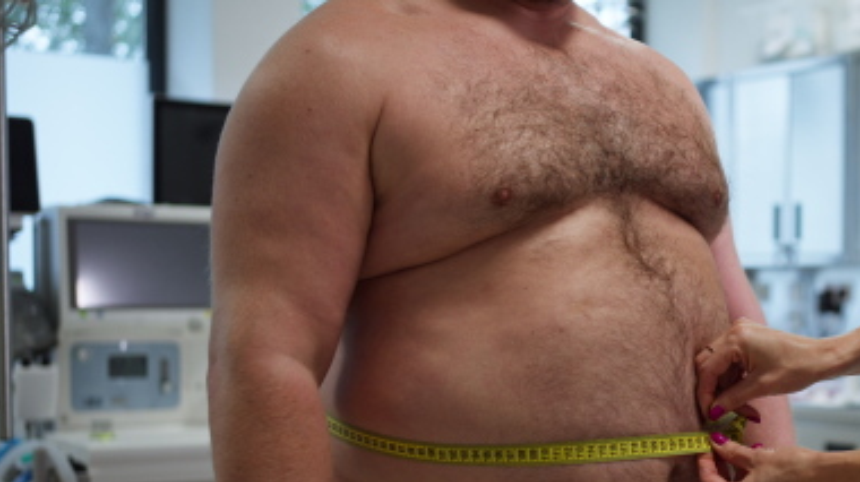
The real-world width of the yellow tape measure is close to 2 cm.
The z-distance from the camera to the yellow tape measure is 206 cm.
